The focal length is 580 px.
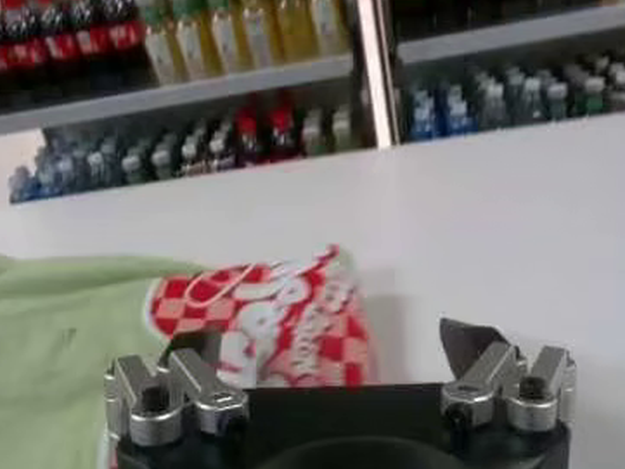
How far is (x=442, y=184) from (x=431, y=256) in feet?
0.310

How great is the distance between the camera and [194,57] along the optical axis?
1.249 meters

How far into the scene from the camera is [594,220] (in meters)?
0.306

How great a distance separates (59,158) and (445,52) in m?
0.992

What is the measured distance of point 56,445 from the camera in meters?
0.241

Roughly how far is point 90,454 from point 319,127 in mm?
1158

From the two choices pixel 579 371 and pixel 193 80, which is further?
pixel 193 80

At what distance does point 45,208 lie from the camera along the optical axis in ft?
1.600

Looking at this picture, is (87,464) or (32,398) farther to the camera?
(32,398)

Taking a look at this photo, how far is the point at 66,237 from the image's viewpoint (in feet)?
1.387

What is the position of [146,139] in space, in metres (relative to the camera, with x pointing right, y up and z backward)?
(-0.418, 0.240, -1.484)

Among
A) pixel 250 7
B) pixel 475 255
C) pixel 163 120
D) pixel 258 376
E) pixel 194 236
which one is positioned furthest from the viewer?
pixel 163 120

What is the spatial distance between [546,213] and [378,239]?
3.85 inches

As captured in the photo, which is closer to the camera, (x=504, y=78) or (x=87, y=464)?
(x=87, y=464)

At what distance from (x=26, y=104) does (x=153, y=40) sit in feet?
1.092

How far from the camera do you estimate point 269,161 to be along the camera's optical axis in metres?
1.314

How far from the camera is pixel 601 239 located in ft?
0.945

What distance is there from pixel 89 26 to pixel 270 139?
1.457ft

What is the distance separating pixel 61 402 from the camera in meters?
0.257

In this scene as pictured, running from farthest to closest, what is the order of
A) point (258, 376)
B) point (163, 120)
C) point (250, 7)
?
1. point (163, 120)
2. point (250, 7)
3. point (258, 376)

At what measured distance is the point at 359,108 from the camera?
1300 mm

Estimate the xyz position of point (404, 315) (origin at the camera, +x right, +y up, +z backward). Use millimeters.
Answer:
(43, -38, -266)

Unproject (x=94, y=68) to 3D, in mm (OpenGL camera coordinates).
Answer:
(-474, 362, -1288)
